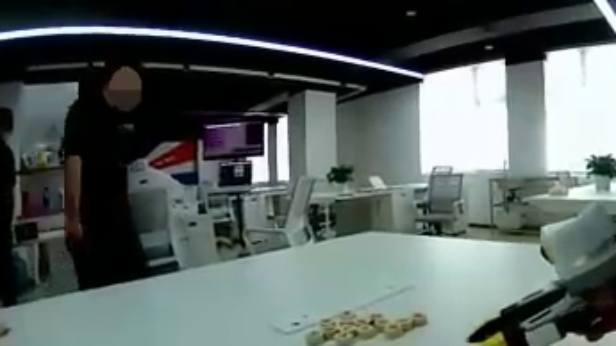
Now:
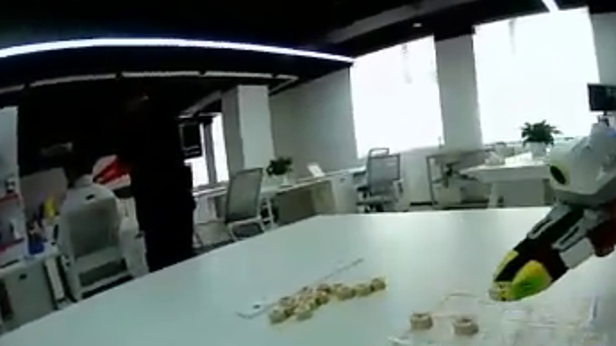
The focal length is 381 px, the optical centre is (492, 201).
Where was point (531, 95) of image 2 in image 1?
[599, 126]
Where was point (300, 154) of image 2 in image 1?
[363, 164]
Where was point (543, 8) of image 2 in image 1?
[615, 38]
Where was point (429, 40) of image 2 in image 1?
[500, 63]
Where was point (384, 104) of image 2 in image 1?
[451, 123]
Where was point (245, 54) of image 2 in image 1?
[314, 60]
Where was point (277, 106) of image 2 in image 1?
[343, 114]
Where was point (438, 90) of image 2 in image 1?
[506, 113]
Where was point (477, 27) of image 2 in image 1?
[548, 54]
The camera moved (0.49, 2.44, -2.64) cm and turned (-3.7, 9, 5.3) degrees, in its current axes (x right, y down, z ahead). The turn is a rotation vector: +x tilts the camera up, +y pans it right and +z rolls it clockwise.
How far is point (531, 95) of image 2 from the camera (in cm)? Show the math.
Match in image 1: (599, 126)
Lens distortion: small
With the camera's turn undone = (599, 126) rotated by (3.7, -9, -5.3) degrees = (530, 96)
Shift in x = 530 - 531 = -1 px, too small to triangulate
Depth by eye ≈ 487.5 cm
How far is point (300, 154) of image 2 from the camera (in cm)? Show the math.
Match in image 1: (363, 164)
Lens distortion: too large to triangulate
Depth by eye ≈ 617.3 cm
